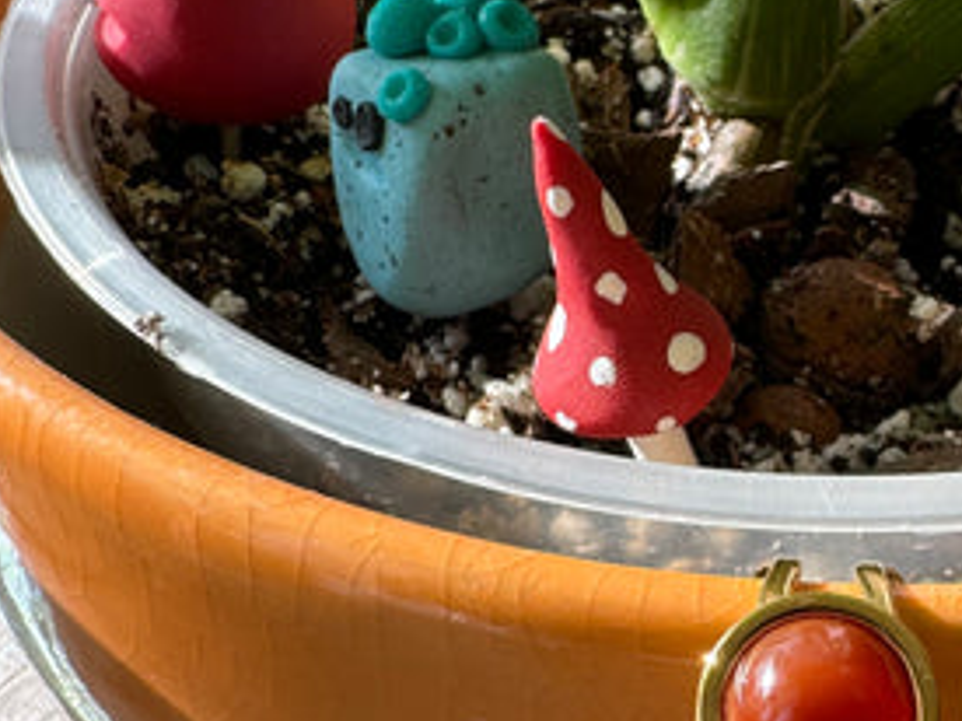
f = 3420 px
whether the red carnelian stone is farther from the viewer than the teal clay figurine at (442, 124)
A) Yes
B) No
B
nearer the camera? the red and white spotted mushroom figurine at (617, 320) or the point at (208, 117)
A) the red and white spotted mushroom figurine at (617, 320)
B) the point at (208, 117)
A
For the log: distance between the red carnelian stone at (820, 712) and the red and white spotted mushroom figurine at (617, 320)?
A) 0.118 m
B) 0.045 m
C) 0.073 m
B
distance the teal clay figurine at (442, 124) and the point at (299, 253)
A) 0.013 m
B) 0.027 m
B
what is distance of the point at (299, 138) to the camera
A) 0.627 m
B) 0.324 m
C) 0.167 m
B
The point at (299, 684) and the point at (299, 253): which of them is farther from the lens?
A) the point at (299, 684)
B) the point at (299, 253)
B
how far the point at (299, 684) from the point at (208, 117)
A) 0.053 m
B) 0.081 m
B
